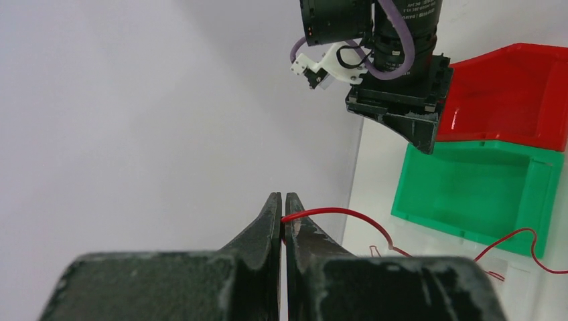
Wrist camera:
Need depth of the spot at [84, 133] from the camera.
52.4 cm
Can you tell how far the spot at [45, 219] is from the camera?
49.1 cm
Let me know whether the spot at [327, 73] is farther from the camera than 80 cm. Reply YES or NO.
NO
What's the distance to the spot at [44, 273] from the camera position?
48.3 cm
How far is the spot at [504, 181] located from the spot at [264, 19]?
58.4 cm
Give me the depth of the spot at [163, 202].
56.8 cm
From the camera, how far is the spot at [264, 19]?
68.3 cm
